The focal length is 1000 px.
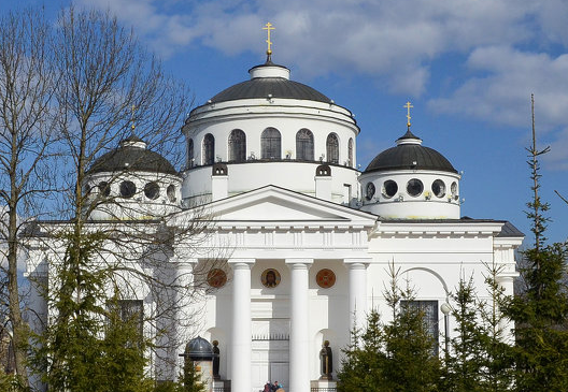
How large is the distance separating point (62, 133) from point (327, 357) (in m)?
32.8

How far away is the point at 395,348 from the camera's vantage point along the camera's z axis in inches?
1081

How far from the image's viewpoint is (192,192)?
63.4 m

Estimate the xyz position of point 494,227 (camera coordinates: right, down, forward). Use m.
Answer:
(12.52, 1.88, 60.13)

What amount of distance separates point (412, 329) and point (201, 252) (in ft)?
82.5

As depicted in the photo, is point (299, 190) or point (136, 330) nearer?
point (136, 330)

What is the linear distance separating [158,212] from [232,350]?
879 centimetres

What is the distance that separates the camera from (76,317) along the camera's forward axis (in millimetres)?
22058

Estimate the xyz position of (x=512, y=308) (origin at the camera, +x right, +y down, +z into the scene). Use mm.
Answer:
(3438, 1705, 15171)

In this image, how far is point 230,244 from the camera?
55156 mm

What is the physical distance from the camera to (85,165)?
2863 centimetres

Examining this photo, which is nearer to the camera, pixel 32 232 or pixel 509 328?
pixel 509 328

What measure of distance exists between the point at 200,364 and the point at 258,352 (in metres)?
10.7

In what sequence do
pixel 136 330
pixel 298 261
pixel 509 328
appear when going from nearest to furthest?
pixel 509 328 → pixel 136 330 → pixel 298 261

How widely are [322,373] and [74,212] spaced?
3220cm

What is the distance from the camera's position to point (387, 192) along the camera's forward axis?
68124 mm

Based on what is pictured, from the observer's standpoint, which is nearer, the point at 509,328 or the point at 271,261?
the point at 509,328

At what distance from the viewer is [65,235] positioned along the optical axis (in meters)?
26.6

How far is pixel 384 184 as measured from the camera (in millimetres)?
68256

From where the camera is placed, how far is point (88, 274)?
23.3 m

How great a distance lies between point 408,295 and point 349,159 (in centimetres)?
2906

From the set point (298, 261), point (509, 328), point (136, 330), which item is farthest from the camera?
point (298, 261)

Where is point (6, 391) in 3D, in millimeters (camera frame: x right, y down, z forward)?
(-4646, 3285, 16683)
